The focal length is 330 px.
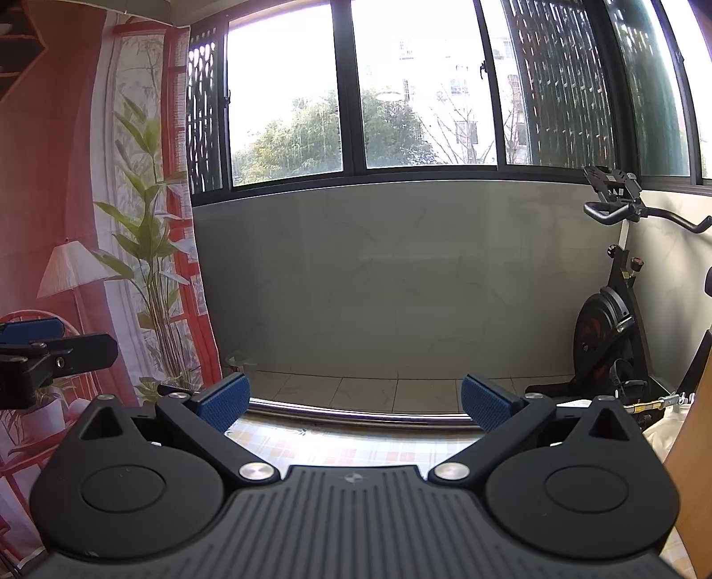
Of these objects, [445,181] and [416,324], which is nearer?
[445,181]

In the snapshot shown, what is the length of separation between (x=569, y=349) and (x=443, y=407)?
2.381ft

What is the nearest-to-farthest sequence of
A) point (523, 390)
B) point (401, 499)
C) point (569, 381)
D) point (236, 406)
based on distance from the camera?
point (401, 499) < point (236, 406) < point (569, 381) < point (523, 390)

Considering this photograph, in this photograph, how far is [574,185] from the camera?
1.23m

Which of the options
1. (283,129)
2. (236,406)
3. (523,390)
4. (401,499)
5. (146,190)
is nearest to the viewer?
(401,499)

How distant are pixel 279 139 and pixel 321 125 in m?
0.25

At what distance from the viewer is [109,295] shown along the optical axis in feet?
2.51

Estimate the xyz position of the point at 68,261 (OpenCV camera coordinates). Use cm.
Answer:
(-74.6, -8.8, 62.8)

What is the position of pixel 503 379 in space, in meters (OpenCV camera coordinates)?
(0.762, 0.431, 1.533)

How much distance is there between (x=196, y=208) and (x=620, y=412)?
6.411ft

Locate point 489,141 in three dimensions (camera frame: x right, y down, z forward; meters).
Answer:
(0.663, -0.746, 1.407)

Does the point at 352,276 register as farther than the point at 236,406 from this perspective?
Yes

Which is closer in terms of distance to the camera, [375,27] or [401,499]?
[401,499]

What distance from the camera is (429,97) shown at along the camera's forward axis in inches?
55.61

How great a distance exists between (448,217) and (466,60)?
0.86 metres

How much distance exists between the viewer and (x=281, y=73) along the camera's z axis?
152.3cm

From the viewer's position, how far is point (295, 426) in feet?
2.07

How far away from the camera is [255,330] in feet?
5.91

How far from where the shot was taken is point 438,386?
1.58 meters

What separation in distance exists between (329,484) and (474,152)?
5.499 feet

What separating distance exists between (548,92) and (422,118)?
738mm

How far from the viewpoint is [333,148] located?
1595 mm

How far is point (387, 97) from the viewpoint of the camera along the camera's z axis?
1.46 m
